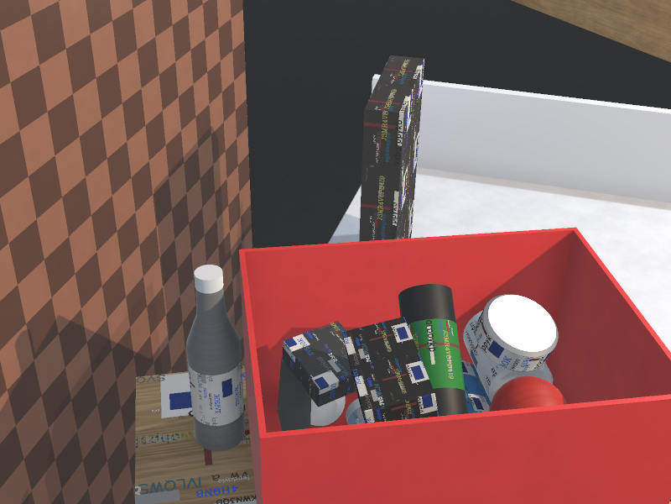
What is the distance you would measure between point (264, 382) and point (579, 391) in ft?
1.257

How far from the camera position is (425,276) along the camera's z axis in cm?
103.1

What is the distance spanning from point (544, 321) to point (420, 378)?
0.212 meters

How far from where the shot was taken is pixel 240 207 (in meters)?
1.767

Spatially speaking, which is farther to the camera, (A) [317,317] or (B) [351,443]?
(A) [317,317]

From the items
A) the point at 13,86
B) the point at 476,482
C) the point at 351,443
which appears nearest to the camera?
the point at 351,443

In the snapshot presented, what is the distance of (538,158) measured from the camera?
1.574 metres

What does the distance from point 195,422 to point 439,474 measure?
341mm

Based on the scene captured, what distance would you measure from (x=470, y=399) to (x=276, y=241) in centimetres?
186.8

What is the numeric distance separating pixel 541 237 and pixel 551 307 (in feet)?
0.358

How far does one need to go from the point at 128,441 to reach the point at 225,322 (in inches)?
22.93

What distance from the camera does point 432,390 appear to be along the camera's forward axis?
780 millimetres

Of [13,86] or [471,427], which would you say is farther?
[13,86]

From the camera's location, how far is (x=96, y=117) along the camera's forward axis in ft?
3.814

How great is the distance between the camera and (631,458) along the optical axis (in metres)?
0.813

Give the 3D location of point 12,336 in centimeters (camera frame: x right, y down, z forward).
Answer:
(-39.2, 10.2, 105.3)

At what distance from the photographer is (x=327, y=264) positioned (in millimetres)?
1000

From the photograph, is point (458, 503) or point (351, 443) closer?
point (351, 443)

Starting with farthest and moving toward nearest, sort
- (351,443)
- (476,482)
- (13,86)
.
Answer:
1. (13,86)
2. (476,482)
3. (351,443)

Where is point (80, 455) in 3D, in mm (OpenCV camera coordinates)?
(-374, 298, 1272)

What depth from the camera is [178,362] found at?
5.184 feet

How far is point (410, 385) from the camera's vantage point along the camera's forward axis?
790 millimetres

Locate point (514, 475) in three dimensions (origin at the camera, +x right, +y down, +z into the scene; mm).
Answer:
(165, 206, 801)
